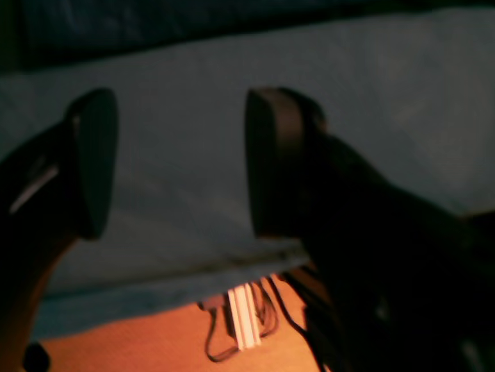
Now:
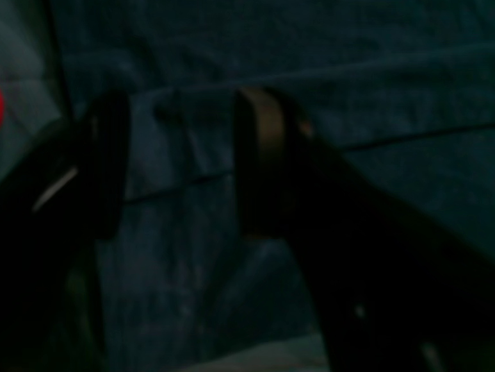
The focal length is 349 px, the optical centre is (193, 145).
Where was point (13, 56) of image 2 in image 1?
out of view
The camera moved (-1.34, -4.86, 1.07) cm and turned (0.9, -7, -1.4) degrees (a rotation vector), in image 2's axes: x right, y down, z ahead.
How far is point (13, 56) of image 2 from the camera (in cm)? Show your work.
Same point in image 1: out of view, so can't triangulate
Estimated depth ≈ 19.7 cm
